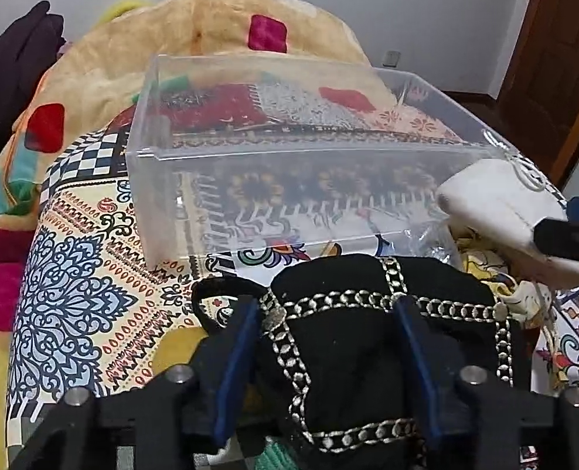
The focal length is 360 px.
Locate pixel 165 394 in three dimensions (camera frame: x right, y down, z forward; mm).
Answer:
(-28, 36, 72)

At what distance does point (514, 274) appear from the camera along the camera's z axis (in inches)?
6.99

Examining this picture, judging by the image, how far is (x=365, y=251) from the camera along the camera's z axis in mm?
233

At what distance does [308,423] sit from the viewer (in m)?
0.095

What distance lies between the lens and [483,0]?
1.524 meters

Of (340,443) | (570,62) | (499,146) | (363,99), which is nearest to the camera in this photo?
(340,443)

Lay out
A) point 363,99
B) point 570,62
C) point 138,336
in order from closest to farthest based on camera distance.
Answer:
point 138,336, point 363,99, point 570,62

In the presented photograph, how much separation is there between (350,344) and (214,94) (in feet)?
0.890

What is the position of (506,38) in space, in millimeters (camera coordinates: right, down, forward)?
(1364, -1257, 1741)

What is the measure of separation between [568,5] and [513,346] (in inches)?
87.76

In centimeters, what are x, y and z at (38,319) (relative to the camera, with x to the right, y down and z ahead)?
(-14.0, 4.8, 16.0)

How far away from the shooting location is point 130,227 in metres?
0.223

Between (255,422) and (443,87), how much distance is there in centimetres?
225.2

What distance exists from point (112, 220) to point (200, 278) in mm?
80

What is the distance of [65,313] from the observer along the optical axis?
0.168m

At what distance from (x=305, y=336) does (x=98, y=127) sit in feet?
1.820

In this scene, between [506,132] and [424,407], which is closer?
[424,407]

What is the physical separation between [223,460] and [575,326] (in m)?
0.246

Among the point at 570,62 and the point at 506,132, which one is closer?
the point at 570,62

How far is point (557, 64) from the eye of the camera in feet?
4.744

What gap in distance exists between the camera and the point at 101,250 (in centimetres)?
20.4

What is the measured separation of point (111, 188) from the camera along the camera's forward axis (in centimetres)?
24.8

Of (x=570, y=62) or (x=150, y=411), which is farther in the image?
(x=570, y=62)
